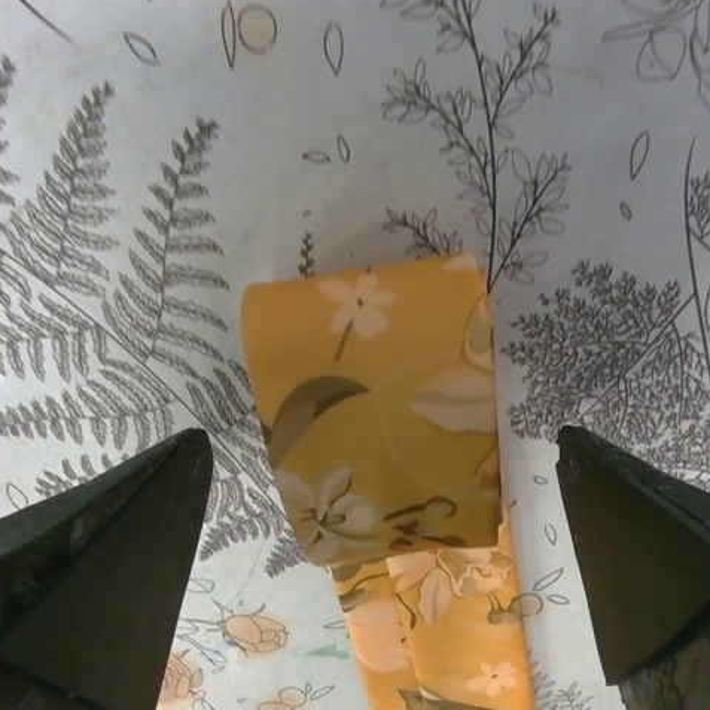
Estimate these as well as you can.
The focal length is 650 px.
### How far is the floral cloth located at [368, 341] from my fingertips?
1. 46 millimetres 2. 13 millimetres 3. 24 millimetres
1

